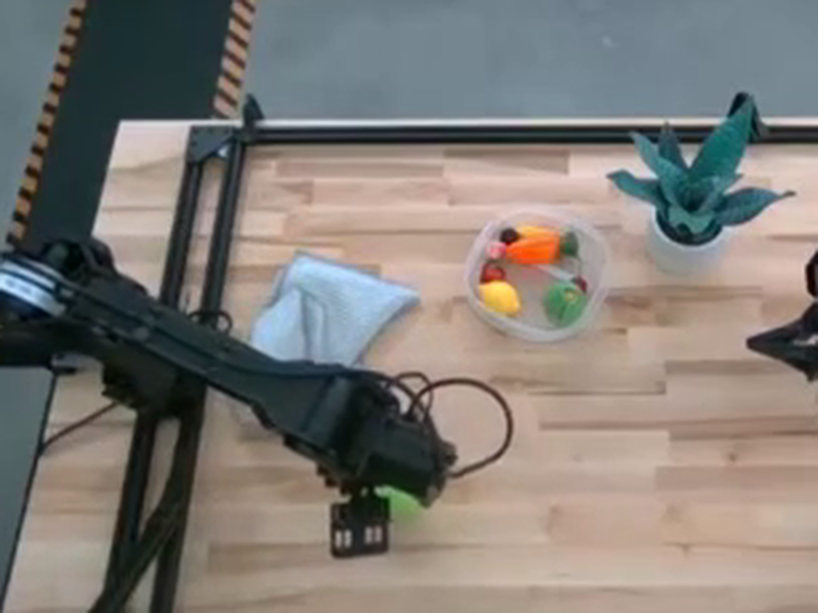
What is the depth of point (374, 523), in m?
0.808
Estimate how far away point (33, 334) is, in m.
0.665
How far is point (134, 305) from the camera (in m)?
0.659
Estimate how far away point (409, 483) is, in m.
0.722
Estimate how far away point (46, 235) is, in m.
0.697
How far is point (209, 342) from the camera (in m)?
0.675
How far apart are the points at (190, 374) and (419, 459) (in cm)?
19.6
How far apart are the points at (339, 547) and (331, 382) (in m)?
0.200
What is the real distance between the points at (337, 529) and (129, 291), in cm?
30.4
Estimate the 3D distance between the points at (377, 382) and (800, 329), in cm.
43.7
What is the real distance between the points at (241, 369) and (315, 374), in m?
0.058
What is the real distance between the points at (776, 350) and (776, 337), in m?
0.016
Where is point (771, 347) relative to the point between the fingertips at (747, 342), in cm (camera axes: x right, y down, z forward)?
2.1, 0.4, -1.3
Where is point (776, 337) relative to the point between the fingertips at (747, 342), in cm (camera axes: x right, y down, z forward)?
2.8, -0.6, -0.6
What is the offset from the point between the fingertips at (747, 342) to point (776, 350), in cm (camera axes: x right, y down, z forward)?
2.6, 0.7, -1.5
